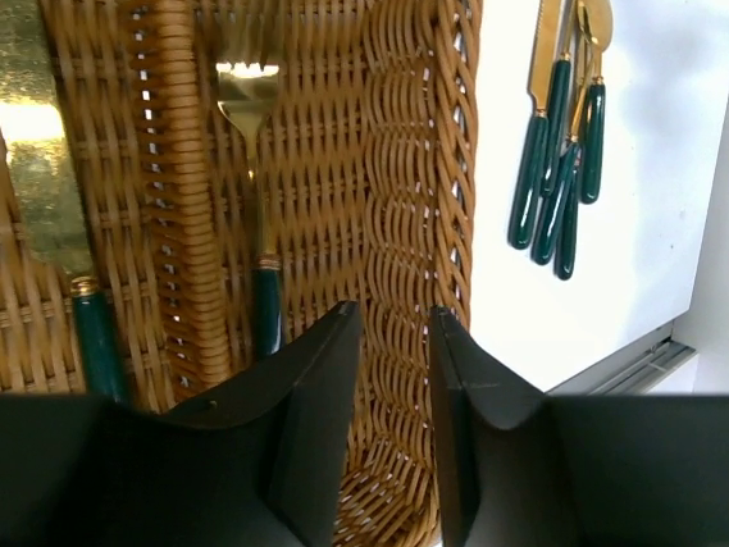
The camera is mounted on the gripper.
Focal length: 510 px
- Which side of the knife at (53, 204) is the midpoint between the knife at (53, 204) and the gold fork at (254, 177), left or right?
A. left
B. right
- B
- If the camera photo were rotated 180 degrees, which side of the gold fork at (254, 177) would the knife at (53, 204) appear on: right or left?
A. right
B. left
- A
